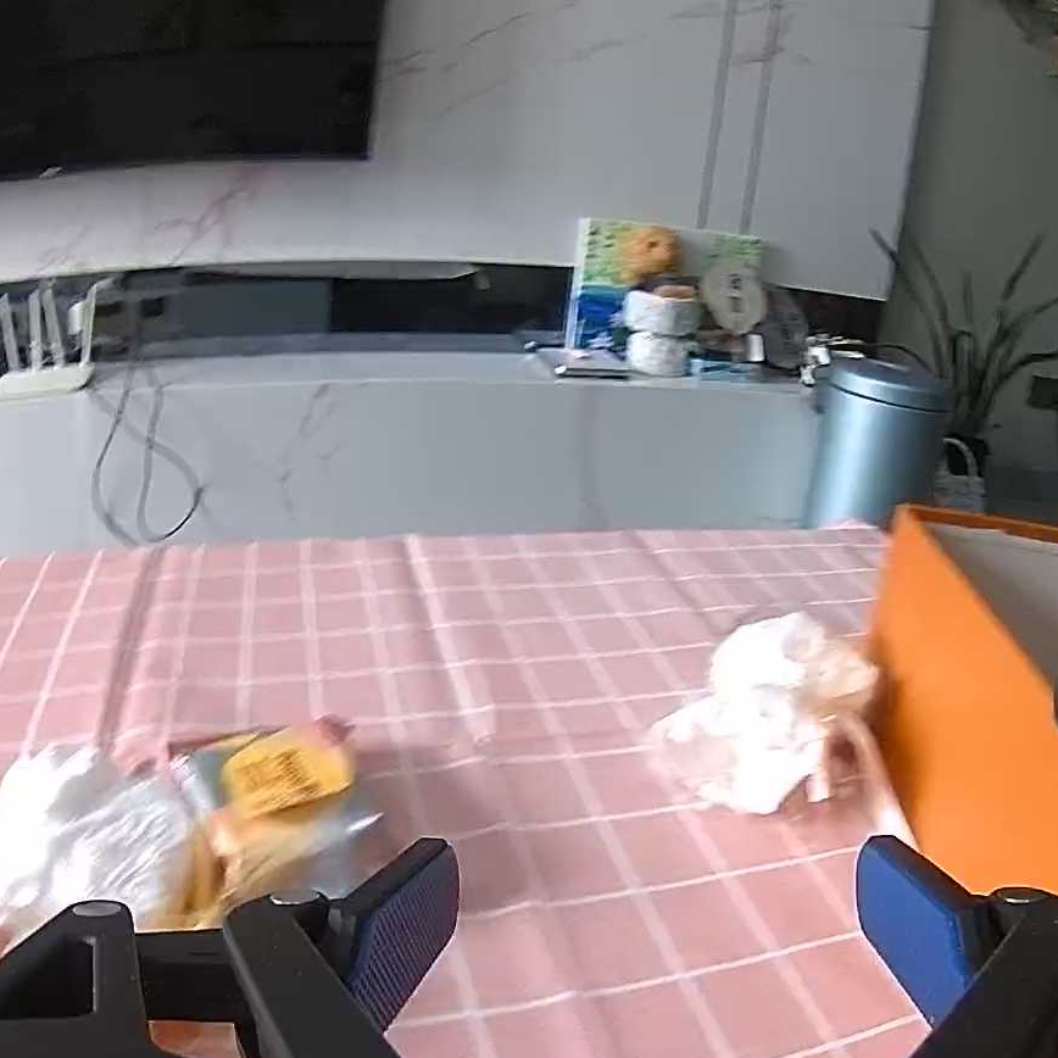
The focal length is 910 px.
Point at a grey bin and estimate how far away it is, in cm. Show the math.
Position in the image: (879, 441)
Edges: (818, 440), (941, 452)
Apparent size = √((941 - 818)² + (452 - 440)²) = 124 px
True size ≈ 23.9 cm
Distance from the camera = focal length × true size / apparent size = 910 × 23.9 / 124 = 175.4 cm
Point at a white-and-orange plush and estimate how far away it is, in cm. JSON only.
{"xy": [775, 722], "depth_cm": 37.7}
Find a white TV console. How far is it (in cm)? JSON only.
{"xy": [361, 435], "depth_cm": 150.3}
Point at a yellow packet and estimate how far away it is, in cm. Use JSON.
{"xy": [282, 770], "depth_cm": 33.8}
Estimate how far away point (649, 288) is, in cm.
170.4
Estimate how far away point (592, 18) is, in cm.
148.4
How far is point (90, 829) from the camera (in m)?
0.278
